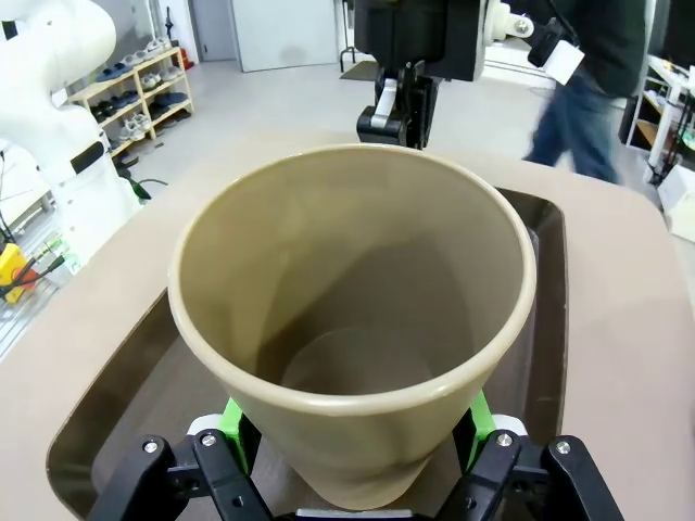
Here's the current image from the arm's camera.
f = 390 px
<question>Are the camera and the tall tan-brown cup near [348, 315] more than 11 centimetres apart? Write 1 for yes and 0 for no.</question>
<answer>1</answer>
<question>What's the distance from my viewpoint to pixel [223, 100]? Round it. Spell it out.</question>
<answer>Three hundred ten centimetres.</answer>
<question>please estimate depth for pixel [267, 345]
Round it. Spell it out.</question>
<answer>Fourteen centimetres.</answer>
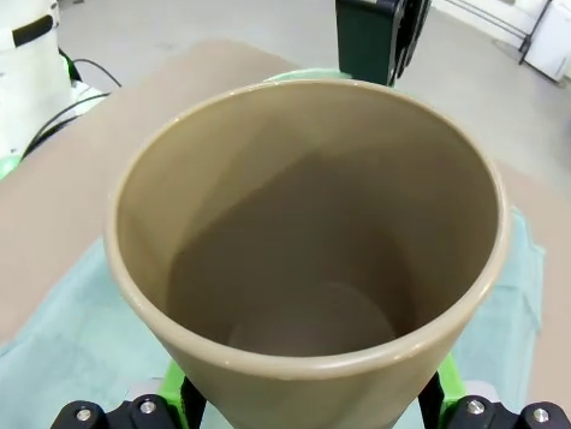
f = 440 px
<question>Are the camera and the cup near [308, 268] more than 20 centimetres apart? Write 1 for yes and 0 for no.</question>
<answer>0</answer>
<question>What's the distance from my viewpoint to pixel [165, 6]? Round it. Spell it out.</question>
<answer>Two hundred forty-five centimetres.</answer>
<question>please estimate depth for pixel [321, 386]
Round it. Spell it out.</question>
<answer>Six centimetres.</answer>
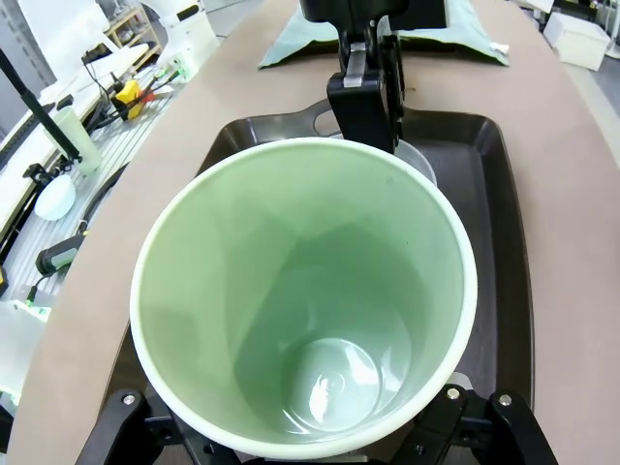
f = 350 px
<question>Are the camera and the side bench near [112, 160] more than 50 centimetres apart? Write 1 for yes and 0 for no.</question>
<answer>1</answer>
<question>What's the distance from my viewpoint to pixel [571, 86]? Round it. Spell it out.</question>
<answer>Thirty-five centimetres.</answer>
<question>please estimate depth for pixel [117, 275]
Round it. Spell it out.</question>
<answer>Thirty-one centimetres.</answer>
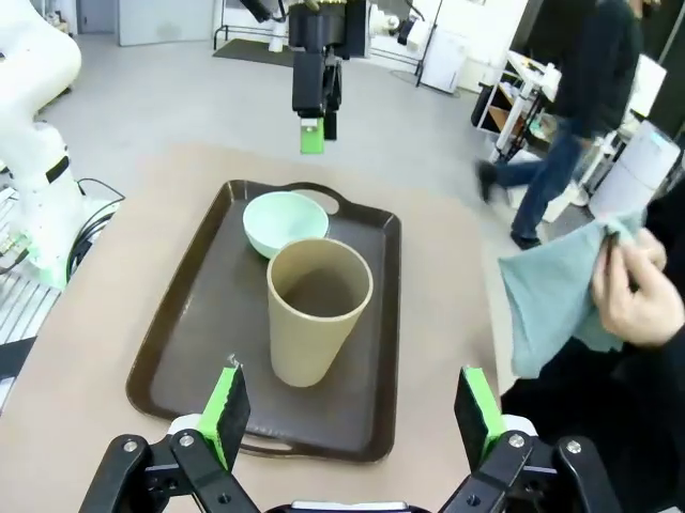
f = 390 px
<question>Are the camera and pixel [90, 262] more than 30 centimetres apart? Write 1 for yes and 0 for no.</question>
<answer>1</answer>
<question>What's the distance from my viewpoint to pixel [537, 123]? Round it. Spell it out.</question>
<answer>Two hundred thirty-six centimetres.</answer>
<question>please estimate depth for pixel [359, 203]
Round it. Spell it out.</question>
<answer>Sixty-five centimetres.</answer>
